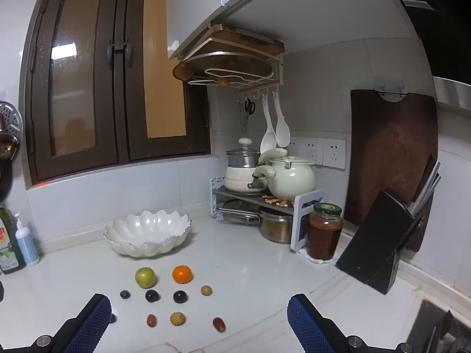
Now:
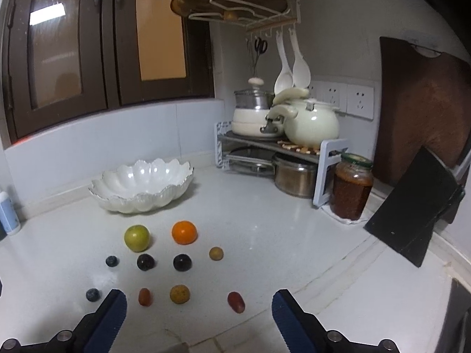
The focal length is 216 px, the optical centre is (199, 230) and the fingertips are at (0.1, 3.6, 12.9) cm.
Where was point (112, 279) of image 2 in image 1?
[125, 307]
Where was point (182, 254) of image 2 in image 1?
[180, 290]
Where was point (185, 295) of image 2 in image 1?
[181, 319]
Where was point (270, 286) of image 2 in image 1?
[248, 313]
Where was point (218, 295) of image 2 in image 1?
[206, 320]
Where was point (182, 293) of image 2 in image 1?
[179, 317]
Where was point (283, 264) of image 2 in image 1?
[260, 297]
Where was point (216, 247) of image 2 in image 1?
[206, 286]
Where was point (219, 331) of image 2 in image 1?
[206, 344]
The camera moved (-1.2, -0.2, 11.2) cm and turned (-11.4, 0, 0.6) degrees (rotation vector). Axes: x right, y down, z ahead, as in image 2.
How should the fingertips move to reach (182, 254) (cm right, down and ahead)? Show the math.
In image 1: (180, 290)
Lens distortion: small
With the camera's turn undone = (180, 290) rotated by (11.4, 0, -0.6) degrees = (181, 246)
Parallax in y = 246 − 254 = -8 px, too small to triangulate
Depth ≈ 33.7 cm
Right of the camera = (x − centre x) × depth / focal length = (182 − 199) × 33.7 / 216 = -2.7 cm
Down from the camera = (y − centre y) × depth / focal length = (254 − 230) × 33.7 / 216 = 3.7 cm
From the fingertips = (right, down, depth) − fingertips = (-2.7, 3.7, 33.7) − (0.1, 3.6, 12.9) = (-2.8, 0.1, 20.8) cm
Between the fingers? no
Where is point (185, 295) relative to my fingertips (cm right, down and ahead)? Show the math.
In image 1: (181, 319)
Lens distortion: too large to triangulate
Depth ≈ 27.9 cm
Right of the camera ≈ -1.9 cm
Down from the camera ≈ 8.6 cm
From the fingertips = (right, down, depth) − fingertips = (-1.9, 8.6, 27.9) − (0.1, 3.6, 12.9) = (-2.0, 5.0, 15.0) cm
Between the fingers? no
